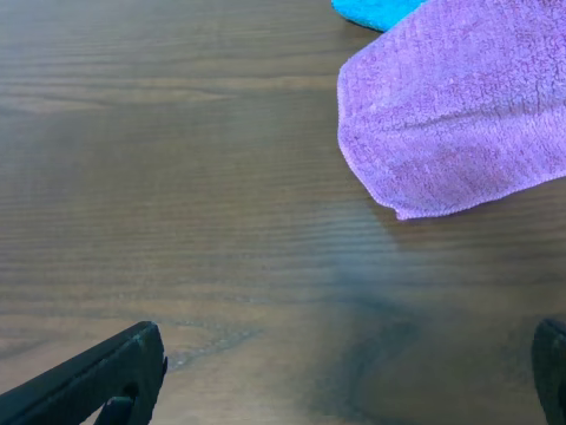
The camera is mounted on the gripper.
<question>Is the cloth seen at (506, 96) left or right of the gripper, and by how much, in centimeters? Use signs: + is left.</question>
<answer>-9.1</answer>
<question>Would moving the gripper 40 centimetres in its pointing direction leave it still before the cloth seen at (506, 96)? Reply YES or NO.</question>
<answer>NO.</answer>
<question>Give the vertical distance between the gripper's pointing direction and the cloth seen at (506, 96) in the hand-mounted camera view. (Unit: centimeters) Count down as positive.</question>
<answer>-4.1</answer>
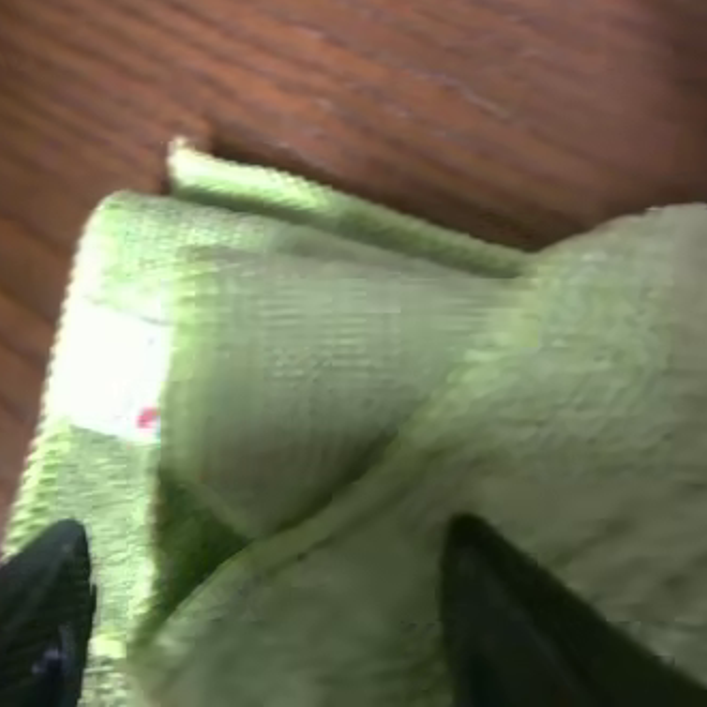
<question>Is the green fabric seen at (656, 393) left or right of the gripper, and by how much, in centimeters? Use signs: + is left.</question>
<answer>-5.9</answer>
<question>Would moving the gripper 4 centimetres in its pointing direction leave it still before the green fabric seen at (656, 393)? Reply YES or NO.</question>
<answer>NO.</answer>
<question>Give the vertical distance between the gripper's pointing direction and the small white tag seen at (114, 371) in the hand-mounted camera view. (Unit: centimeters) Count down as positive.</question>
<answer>-1.3</answer>
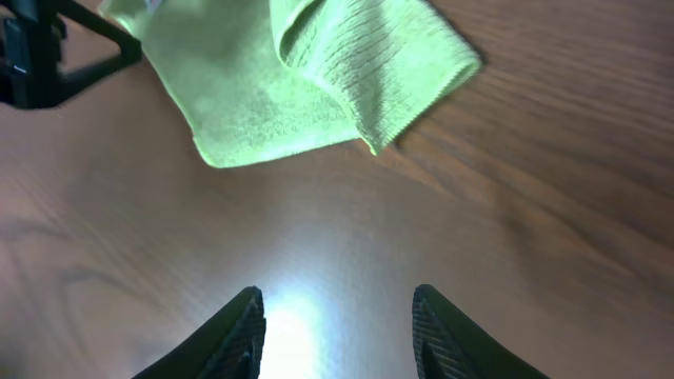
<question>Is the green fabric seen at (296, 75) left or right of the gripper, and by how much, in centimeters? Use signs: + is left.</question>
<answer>3.1</answer>
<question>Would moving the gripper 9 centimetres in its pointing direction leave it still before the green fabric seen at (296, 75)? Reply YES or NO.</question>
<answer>YES.</answer>
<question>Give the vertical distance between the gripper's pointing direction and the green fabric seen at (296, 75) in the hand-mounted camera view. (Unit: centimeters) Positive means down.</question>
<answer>-4.0</answer>
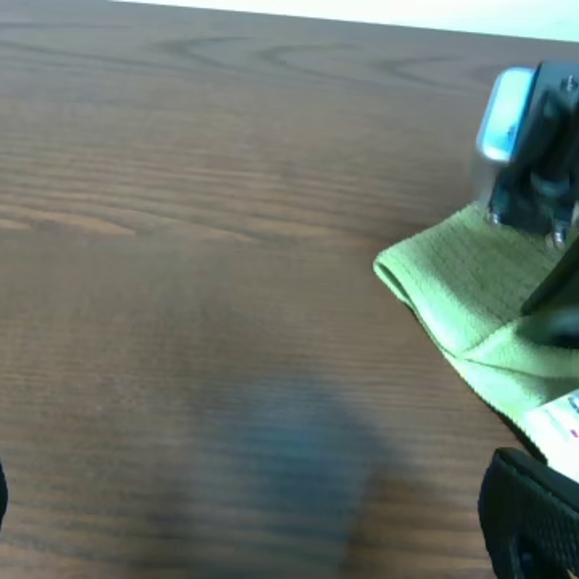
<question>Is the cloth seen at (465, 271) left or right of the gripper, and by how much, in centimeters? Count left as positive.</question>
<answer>-13.5</answer>
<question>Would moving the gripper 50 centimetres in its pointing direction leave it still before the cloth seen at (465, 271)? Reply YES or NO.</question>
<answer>NO.</answer>
